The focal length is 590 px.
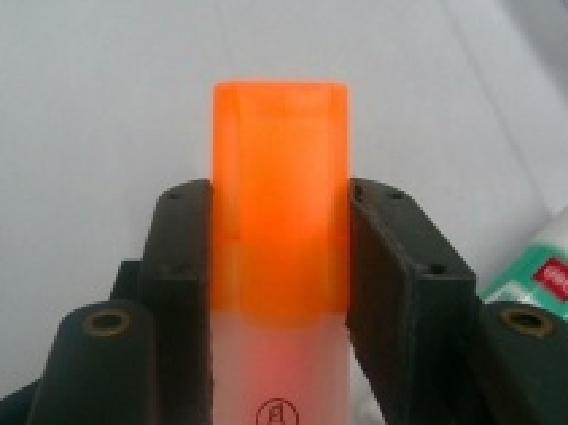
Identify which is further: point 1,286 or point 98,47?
point 98,47

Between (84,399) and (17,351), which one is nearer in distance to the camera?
(84,399)

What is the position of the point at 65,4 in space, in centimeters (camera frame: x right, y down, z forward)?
(-9.3, -8.9, 24.0)

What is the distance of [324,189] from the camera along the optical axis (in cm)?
9.7

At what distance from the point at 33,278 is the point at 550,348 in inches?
6.42

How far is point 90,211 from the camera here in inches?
7.80

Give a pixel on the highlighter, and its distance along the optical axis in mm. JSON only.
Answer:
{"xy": [278, 197], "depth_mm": 96}

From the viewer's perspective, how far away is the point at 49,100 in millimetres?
218

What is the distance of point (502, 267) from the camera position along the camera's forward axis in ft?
0.64

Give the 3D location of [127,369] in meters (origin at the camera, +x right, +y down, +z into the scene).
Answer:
(-0.017, 0.017, 0.061)

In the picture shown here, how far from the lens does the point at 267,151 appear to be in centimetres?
9.6

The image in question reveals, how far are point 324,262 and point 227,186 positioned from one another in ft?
0.07

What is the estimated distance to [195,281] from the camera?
0.242 ft

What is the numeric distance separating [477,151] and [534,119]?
2.6 cm

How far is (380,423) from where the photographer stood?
158 millimetres

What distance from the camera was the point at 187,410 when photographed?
0.259ft

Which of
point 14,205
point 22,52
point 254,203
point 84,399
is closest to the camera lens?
point 84,399
